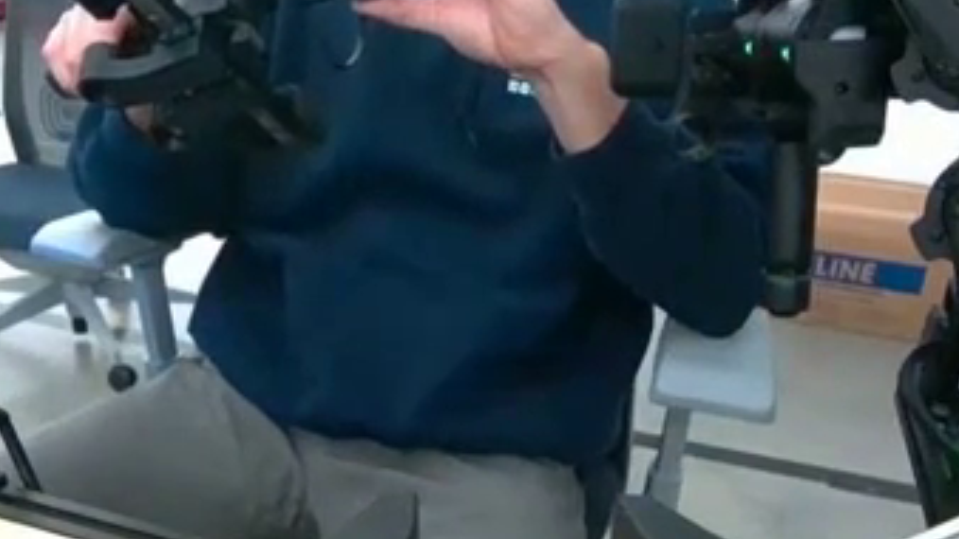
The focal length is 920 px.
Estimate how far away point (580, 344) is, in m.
0.589
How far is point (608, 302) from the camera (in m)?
0.581
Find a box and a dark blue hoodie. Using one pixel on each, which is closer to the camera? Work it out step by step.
Box: at (875, 287), depth: about 214.1 cm
Dark blue hoodie: at (446, 268), depth: about 57.4 cm
Compare the depths: 57.4 < 214.1
Closer to the camera: dark blue hoodie
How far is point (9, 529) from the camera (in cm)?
41.0
